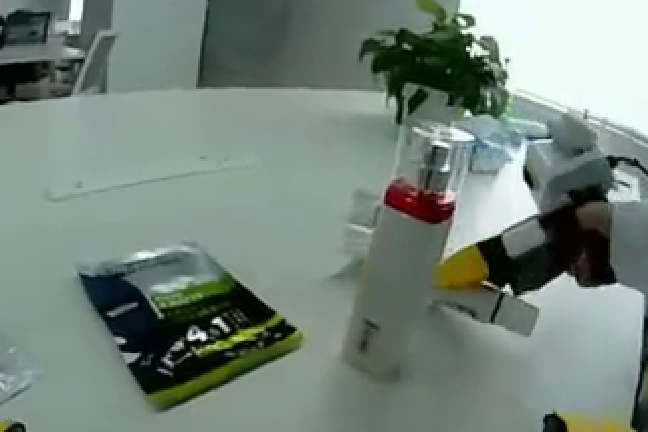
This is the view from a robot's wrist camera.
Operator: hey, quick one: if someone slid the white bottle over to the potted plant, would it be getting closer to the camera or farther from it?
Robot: farther
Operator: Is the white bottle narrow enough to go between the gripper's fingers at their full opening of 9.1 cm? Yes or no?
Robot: Yes
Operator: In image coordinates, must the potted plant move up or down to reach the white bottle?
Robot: down
